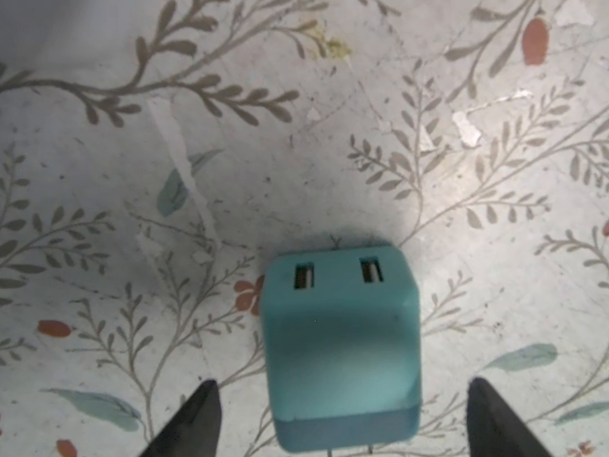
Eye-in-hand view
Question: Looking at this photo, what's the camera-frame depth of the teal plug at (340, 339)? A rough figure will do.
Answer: 9cm

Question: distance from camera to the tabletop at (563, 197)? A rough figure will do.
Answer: 11cm

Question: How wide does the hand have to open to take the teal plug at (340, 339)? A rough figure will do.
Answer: 4cm

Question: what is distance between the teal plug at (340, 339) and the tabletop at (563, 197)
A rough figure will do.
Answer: 8cm

